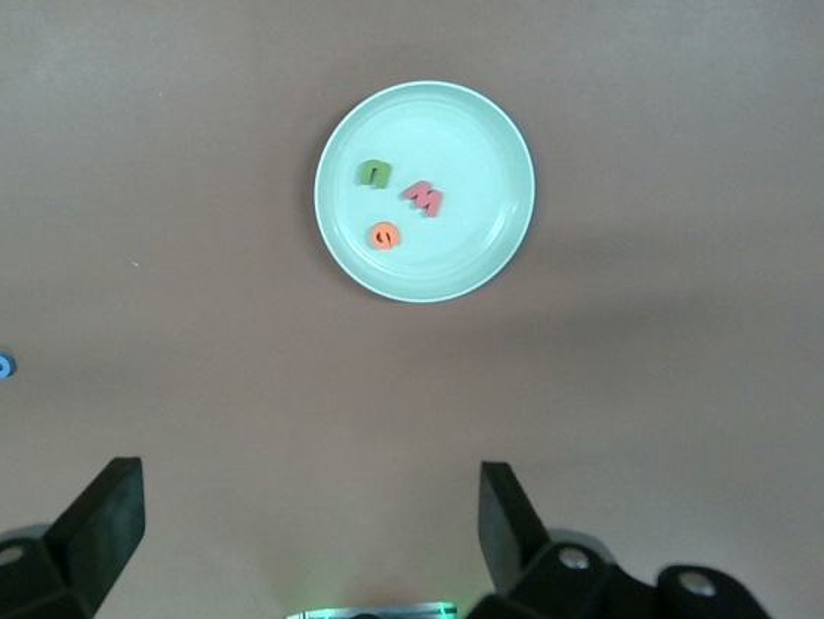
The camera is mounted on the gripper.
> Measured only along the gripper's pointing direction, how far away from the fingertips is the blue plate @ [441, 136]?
37.2 centimeters.
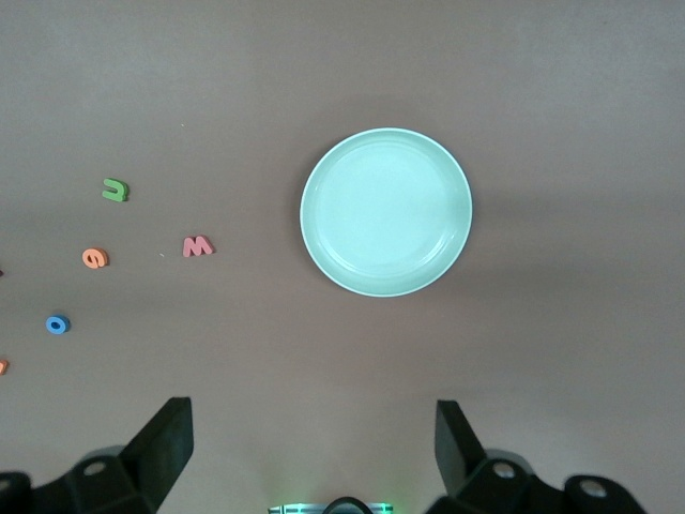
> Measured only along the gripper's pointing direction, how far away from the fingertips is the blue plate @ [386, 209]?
34.2 centimeters.
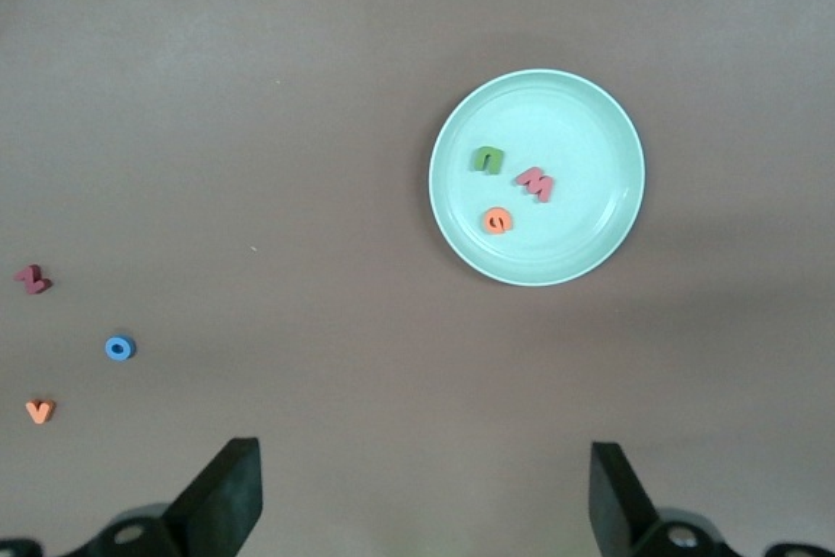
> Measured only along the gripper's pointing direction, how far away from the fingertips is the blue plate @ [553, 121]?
37.2 centimeters.
